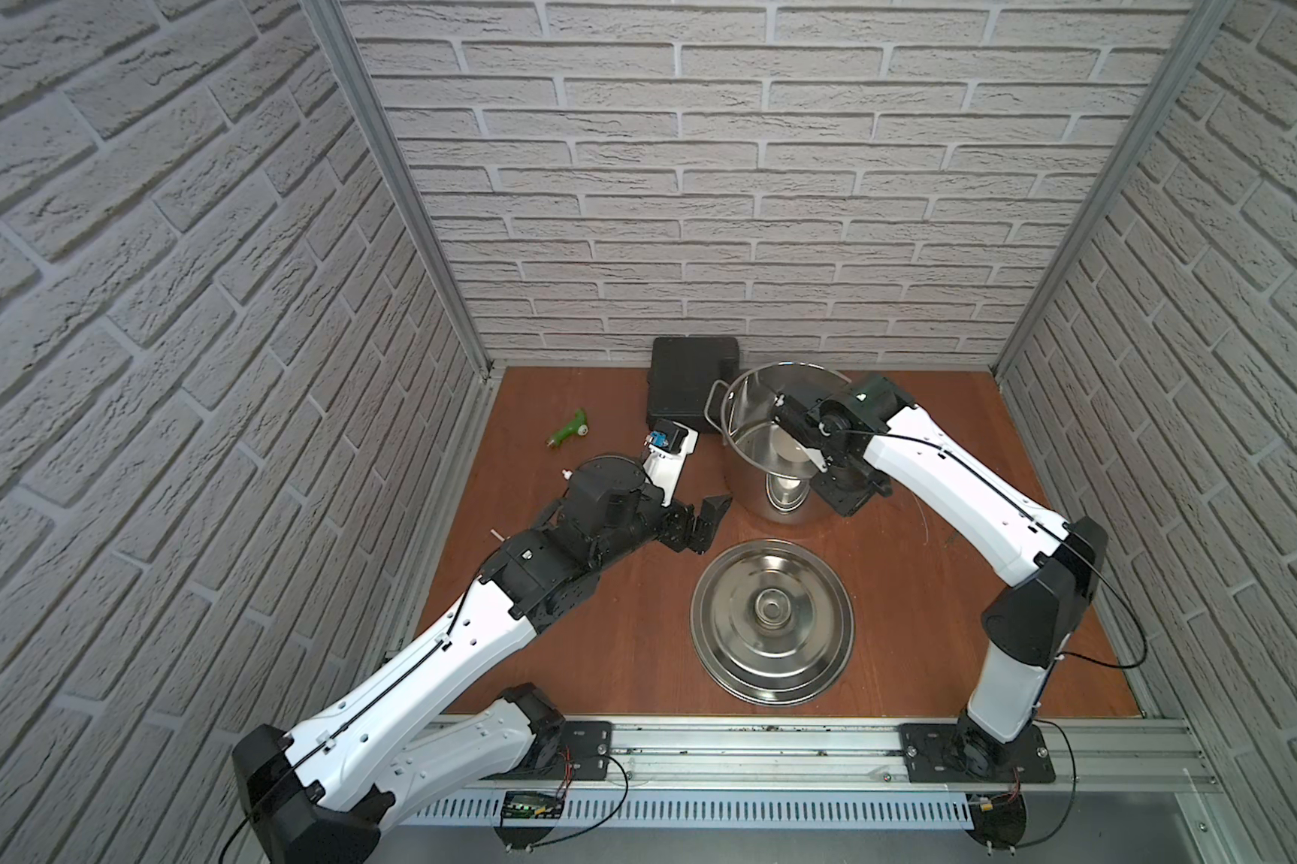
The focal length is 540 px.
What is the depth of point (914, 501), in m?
0.54
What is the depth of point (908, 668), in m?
0.84
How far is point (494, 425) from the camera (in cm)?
113.2
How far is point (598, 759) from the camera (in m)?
0.75
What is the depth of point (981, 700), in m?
0.63
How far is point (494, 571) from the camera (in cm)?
49.3
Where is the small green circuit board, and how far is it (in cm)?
(513, 804), 73.6 cm
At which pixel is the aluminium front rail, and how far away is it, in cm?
(749, 756), 79.0 cm
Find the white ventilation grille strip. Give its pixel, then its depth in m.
(456, 809), 0.715 m
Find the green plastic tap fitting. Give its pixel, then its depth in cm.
(577, 424), 109.7 cm
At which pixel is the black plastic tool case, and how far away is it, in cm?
(683, 370), 116.0 cm
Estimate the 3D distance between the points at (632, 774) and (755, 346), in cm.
83.4
